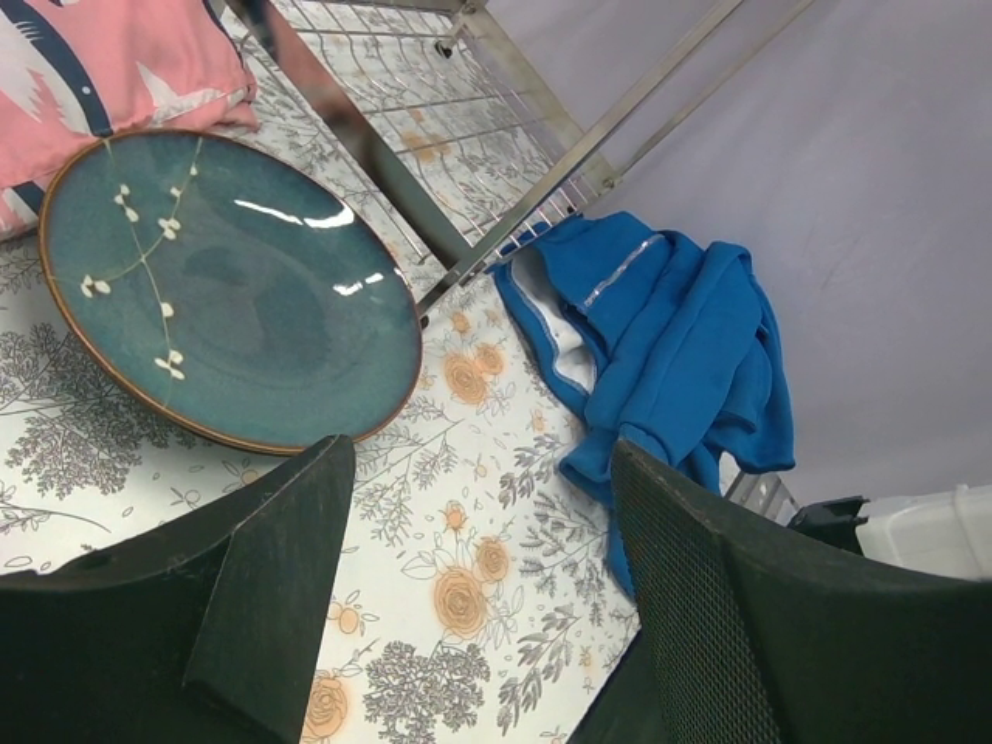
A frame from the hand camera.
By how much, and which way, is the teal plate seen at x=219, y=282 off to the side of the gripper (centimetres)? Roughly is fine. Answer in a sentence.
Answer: The TCP must translate sideways to align with the teal plate seen at x=219, y=282, by 15 cm left.
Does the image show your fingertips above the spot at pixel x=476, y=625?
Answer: Yes.
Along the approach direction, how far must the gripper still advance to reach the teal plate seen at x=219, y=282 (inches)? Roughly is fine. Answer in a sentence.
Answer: Looking down the gripper's axis, the fingertips are behind the teal plate seen at x=219, y=282 by 7 in.
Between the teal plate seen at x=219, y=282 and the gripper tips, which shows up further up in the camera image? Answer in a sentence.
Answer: In the camera image, the teal plate seen at x=219, y=282 appears further up.
